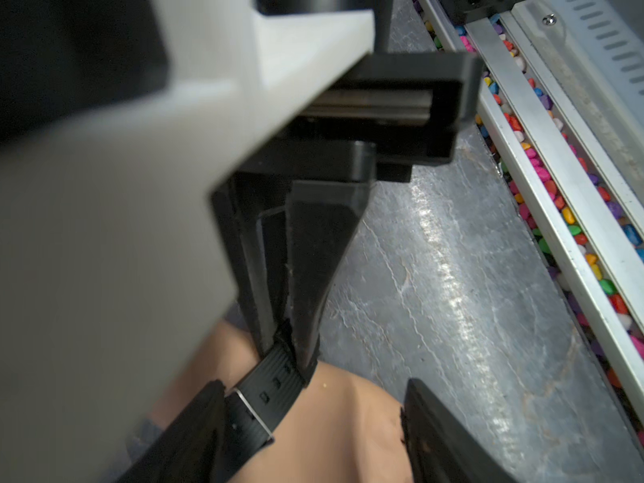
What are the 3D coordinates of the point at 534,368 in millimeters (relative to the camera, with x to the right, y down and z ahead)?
(120, 67, 160)

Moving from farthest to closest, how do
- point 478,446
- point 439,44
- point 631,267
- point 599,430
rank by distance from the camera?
point 439,44
point 631,267
point 599,430
point 478,446

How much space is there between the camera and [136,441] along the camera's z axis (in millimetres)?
165

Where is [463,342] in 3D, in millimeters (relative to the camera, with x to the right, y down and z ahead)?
(84, 56, 167)

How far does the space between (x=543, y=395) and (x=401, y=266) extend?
98 mm

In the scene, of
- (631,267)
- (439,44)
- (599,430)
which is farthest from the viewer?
(439,44)

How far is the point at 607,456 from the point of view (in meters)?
0.147

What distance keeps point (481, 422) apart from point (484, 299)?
6.4 cm

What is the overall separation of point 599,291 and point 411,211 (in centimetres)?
12.0

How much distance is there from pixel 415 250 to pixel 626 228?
136 millimetres

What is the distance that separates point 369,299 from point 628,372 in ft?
0.480

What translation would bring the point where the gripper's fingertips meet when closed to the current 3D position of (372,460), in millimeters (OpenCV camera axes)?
(27, 46, 33)

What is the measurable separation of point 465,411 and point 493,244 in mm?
96

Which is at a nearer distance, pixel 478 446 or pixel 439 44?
pixel 478 446

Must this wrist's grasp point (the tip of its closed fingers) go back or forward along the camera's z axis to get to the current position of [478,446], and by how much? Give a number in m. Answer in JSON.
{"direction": "back", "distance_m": 0.032}

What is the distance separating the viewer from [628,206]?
186 millimetres

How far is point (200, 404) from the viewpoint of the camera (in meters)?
0.080

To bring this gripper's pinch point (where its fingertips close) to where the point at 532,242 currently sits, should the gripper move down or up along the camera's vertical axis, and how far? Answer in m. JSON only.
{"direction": "up", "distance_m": 0.049}

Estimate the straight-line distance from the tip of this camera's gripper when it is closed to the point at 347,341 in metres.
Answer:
0.079

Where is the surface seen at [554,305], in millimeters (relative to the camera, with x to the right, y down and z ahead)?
(138, 36, 169)

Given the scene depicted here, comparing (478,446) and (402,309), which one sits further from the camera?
(402,309)

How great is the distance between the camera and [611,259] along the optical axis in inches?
7.03

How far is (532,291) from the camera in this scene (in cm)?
17.2

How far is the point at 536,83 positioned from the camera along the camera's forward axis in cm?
22.2

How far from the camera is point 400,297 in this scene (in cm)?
17.7

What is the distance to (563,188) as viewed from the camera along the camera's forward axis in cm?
19.3

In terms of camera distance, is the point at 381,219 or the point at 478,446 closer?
the point at 478,446
